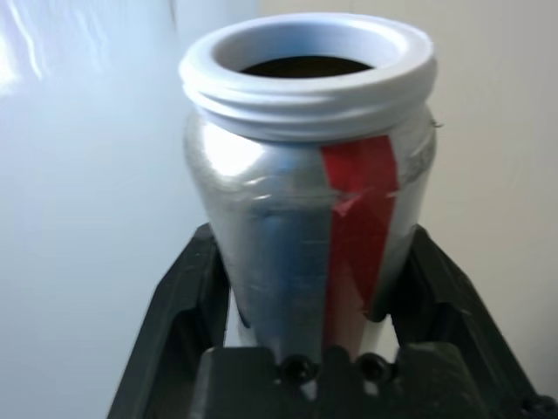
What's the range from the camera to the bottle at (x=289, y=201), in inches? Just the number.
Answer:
2.5
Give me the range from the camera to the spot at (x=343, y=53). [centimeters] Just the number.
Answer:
8.2
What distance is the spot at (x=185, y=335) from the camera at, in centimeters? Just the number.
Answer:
7.8
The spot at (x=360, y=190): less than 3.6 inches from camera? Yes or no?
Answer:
yes
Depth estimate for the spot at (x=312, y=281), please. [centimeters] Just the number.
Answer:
7.5
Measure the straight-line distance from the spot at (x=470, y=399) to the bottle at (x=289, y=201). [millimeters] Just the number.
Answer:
44
